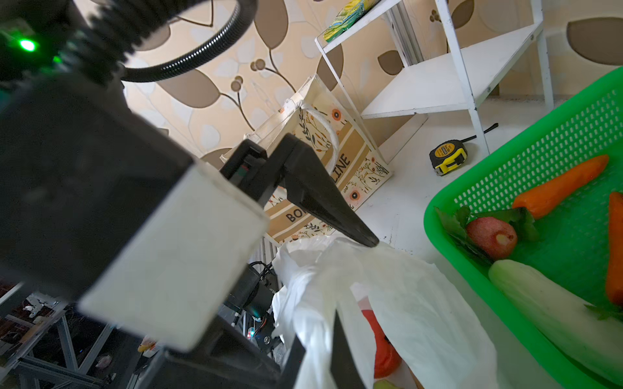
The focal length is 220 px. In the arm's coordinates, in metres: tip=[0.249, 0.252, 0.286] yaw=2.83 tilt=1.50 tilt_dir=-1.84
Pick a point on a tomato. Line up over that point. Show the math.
Tomato: pixel (380, 350)
Going straight down, the gripper lands: below the picture
Error right in the picture ≈ 0.026 m
Error up in the picture ≈ -0.022 m, after correcting for the viewing angle (in raw pixels, the point is above the landing spot)
Picture right, in the arm's axes = (cos(yaw), sin(yaw)) = (cos(2.83), sin(2.83)) = (-0.952, 0.307)
Picture up, in the arm's axes = (-sin(yaw), cos(yaw)) = (-0.307, -0.952)
Move = error right · picture right + error up · picture up = 0.026 · (-0.952, 0.307) + (-0.022) · (-0.307, -0.952) = (-0.018, 0.029) m
New position = tip + move = (0.249, 0.252) + (-0.018, 0.029) = (0.231, 0.281) m
Distance to move = √((-0.018)² + 0.029²) = 0.034 m
Lined up before moving (within 0.02 m)? 0.034 ≥ 0.02, so no
